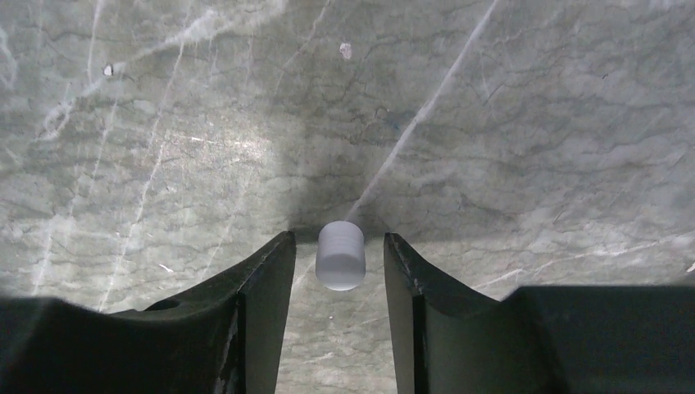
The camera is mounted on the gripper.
Check which of the spot at (217, 272) and the spot at (211, 112) is farther from the camera.
=> the spot at (217, 272)
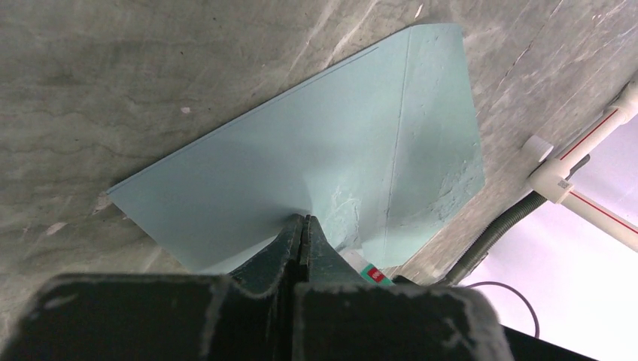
Check which of the spot at (420, 162) and the spot at (560, 95) is farther from the camera.
=> the spot at (560, 95)
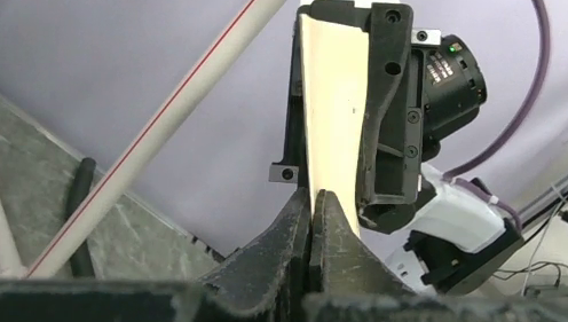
Check which of the spot at (527, 209) and the spot at (81, 238) is farther from the camera.
=> the spot at (527, 209)
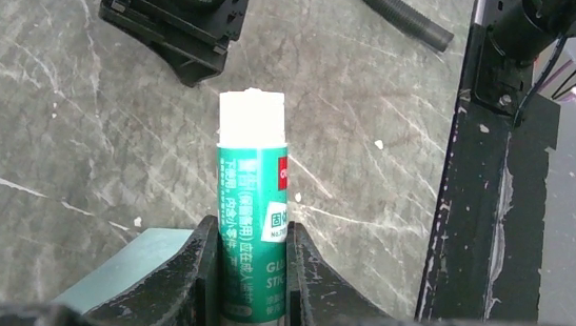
Check which of the spot at (262, 322) and the spot at (537, 37) is farther from the camera.
=> the spot at (537, 37)
